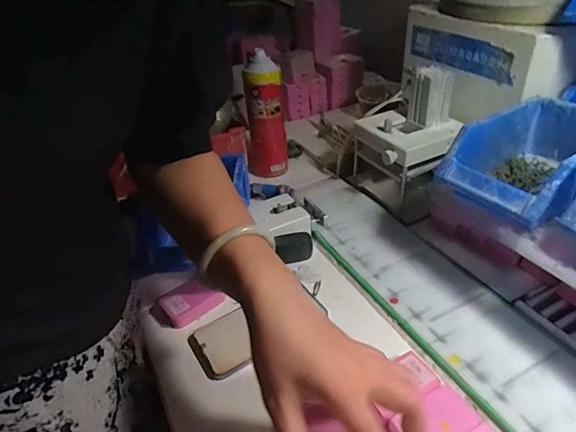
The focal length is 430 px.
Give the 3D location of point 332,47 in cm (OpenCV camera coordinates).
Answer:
(10.2, -38.9, 99.3)

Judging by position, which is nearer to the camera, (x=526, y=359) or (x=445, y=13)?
(x=526, y=359)

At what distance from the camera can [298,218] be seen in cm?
60.3

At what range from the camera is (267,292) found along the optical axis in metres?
0.313

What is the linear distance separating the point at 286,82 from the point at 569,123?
0.583 m

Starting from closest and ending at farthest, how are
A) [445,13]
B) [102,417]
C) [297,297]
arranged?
[297,297] → [102,417] → [445,13]

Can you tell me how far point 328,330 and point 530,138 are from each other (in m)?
0.405

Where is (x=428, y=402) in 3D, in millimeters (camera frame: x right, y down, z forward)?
(127, 169, 390)

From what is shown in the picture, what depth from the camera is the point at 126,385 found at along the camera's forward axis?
422 mm

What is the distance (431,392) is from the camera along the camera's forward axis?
401 millimetres

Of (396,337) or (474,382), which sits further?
(396,337)

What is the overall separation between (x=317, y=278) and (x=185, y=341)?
182 millimetres

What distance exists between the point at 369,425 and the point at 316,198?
46.5 centimetres

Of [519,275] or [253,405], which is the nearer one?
[253,405]

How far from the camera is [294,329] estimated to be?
0.296 metres

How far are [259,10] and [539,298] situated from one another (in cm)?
103.9

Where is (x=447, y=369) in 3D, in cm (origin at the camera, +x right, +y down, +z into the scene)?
(16.2, 15.6, 43.9)

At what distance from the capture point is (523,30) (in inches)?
21.36

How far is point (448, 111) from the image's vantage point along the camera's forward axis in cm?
65.0

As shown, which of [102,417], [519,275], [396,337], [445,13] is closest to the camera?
[102,417]

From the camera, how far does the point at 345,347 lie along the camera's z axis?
0.299m

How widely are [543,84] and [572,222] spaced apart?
259mm

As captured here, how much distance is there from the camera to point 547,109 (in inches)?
20.44
